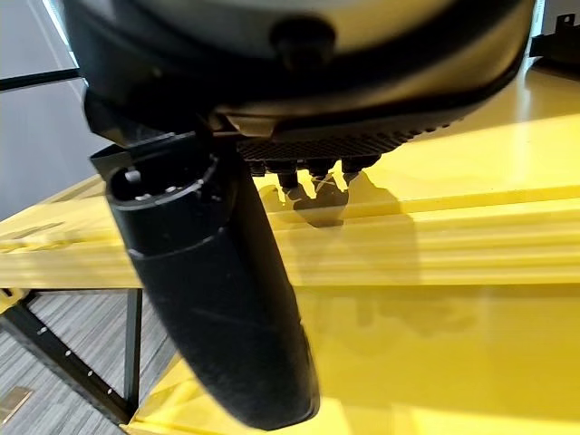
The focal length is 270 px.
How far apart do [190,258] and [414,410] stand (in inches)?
16.16

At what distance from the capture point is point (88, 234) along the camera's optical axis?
0.723 ft

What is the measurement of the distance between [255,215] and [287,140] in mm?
19

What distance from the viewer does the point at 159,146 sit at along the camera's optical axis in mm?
54

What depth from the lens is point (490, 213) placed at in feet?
0.404

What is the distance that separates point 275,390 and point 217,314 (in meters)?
0.031

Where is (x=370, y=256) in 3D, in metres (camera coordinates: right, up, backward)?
(0.044, -0.017, -0.151)

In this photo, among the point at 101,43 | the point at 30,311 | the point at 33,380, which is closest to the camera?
the point at 101,43

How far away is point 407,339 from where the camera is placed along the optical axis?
1.381ft

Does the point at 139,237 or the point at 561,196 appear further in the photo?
the point at 561,196

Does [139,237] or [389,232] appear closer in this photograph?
[139,237]

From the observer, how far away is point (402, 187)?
0.151 meters

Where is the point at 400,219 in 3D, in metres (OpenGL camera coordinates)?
(0.055, 0.003, -0.137)

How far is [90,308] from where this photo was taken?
1.143 m

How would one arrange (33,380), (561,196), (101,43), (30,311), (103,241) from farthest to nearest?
1. (33,380)
2. (30,311)
3. (103,241)
4. (561,196)
5. (101,43)

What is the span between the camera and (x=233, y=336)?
0.065 metres

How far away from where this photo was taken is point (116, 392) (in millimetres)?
488

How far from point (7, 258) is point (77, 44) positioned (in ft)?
1.092

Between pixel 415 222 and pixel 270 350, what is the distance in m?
0.098

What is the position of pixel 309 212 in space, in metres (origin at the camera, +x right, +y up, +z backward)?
(0.011, 0.008, -0.153)

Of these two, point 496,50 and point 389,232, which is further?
point 389,232

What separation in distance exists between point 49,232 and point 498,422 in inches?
20.30

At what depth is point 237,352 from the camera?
0.067 metres
